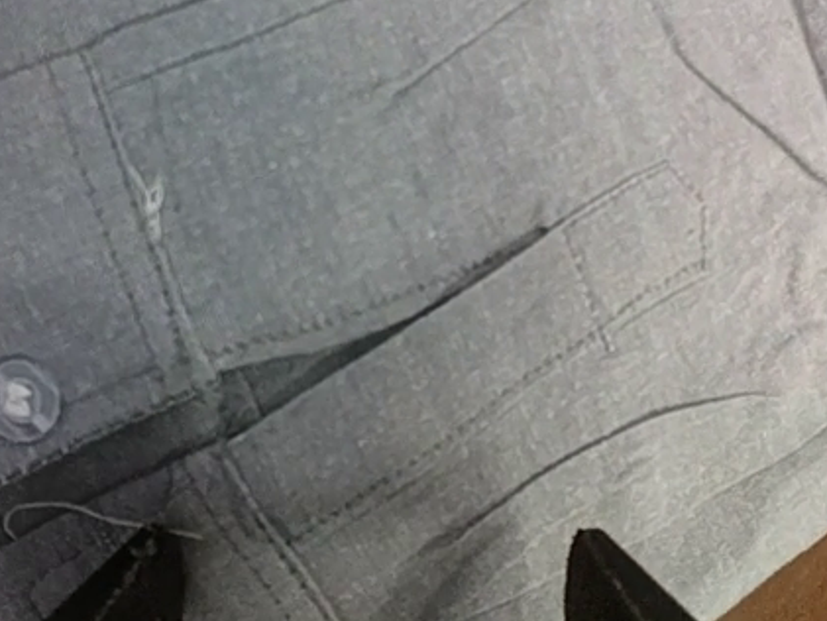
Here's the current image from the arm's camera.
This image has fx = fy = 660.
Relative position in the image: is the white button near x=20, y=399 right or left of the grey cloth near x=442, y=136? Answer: Left.
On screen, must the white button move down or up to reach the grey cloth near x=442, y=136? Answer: Up.
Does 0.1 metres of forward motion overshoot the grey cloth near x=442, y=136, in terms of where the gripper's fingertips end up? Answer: Yes.
